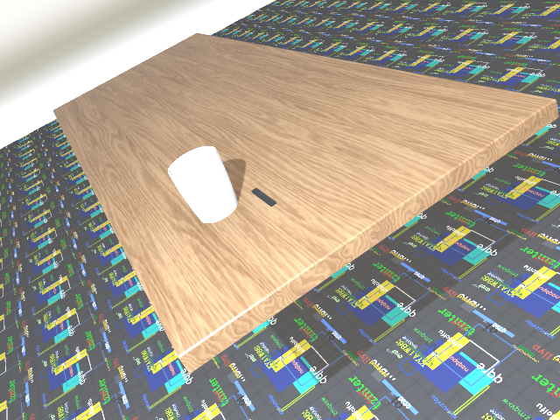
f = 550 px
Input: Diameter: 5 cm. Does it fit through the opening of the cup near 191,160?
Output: Yes.
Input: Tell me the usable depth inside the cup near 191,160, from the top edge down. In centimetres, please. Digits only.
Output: 9
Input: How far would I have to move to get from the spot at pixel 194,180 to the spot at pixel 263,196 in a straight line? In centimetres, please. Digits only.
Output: 10
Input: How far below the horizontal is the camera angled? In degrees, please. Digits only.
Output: 30
